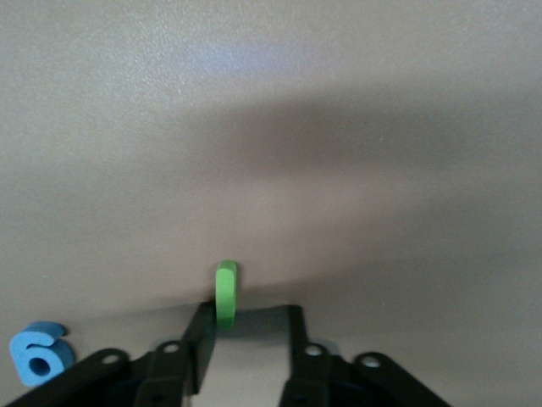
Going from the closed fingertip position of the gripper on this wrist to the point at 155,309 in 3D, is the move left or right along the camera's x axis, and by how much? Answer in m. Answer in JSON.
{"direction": "left", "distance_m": 0.046}

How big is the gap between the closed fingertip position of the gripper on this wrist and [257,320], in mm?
9

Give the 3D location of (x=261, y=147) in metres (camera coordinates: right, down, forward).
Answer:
(-0.005, -0.023, 0.134)

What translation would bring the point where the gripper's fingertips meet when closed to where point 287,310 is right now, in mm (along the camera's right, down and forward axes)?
(17, -11, -12)

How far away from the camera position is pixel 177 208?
14.2cm

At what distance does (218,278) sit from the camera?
144mm

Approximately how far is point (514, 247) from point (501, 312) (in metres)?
0.034

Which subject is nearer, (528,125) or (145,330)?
(528,125)

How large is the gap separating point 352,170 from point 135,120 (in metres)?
0.091

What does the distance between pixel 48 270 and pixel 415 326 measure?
176mm

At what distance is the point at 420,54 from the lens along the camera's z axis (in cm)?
12.2

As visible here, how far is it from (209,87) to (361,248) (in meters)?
0.093

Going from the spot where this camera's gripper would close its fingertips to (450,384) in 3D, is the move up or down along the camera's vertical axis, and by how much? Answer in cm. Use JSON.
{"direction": "down", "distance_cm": 3.3}

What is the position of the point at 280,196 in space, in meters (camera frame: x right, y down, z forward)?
(0.003, -0.004, 0.139)

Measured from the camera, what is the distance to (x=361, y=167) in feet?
0.444

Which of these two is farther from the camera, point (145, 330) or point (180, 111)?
point (145, 330)

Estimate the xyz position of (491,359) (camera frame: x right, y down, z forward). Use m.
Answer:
(0.109, 0.078, 0.162)

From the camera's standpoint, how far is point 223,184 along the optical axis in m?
0.139

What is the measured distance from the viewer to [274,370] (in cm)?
16.6

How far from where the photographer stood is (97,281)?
0.503 ft

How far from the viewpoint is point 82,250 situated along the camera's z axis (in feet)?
0.488

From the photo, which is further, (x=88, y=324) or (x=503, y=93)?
(x=88, y=324)

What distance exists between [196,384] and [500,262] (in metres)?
0.141

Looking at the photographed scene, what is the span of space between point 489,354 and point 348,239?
0.316ft

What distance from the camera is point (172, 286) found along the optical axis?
153 millimetres
